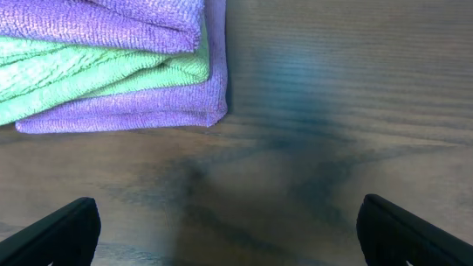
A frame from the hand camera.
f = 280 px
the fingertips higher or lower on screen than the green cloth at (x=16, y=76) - lower
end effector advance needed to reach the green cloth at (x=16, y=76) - 7.2 centimeters
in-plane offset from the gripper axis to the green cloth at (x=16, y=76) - 11.0 centimeters left; 2.2 centimeters up
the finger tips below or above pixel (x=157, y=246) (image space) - above
